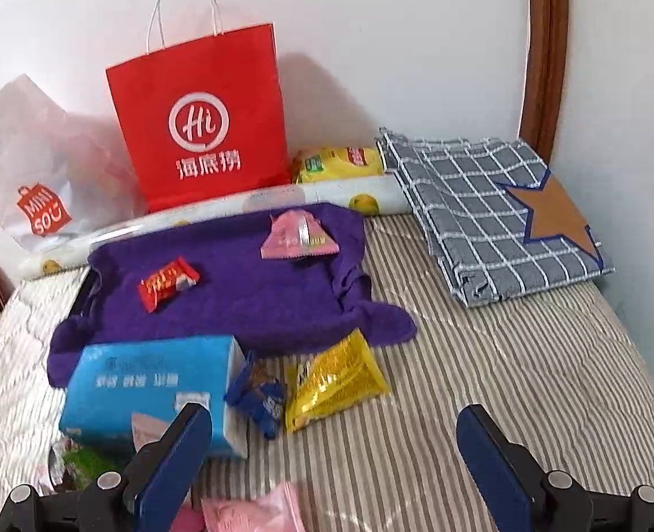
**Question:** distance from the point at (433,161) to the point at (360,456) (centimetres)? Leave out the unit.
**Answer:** 41.9

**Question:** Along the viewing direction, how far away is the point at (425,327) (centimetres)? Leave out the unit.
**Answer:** 33.0

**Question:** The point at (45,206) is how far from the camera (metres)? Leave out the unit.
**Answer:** 0.403

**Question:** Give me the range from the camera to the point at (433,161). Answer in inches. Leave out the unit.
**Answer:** 19.4

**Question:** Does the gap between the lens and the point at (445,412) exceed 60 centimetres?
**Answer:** no

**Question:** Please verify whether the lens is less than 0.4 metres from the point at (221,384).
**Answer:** yes

